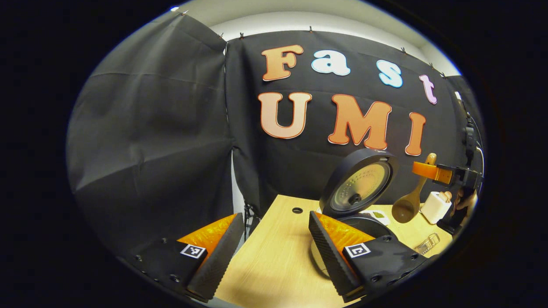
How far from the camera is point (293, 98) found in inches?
29.27

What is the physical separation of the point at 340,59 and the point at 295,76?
1.056 ft

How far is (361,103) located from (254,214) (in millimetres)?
1251

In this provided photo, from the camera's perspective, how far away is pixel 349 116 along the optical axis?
0.65 metres

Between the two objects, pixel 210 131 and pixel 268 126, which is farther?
pixel 268 126

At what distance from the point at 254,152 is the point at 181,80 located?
733 millimetres

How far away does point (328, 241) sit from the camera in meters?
0.08

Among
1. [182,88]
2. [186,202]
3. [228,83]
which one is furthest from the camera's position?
[228,83]

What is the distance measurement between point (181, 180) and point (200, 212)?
28.3 centimetres

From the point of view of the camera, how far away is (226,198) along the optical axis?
0.97 meters

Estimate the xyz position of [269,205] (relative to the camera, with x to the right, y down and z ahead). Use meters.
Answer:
(-0.038, 0.483, 1.097)

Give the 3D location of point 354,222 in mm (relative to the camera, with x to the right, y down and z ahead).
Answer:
(243, 233, 323)

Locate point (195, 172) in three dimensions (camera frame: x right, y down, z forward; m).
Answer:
(-0.409, 0.109, 0.646)

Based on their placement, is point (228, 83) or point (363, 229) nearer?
point (363, 229)

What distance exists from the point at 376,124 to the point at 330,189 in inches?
23.79

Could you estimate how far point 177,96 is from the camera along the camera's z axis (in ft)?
1.60

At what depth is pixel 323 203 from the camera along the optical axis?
32.6cm

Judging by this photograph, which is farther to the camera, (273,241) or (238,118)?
(238,118)

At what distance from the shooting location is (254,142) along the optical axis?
0.99 metres

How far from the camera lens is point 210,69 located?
0.68 metres

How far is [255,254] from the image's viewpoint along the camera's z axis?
13.72 inches

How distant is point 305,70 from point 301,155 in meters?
0.59

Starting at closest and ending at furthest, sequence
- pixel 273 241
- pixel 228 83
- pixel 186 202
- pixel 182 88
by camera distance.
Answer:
pixel 273 241 → pixel 182 88 → pixel 186 202 → pixel 228 83
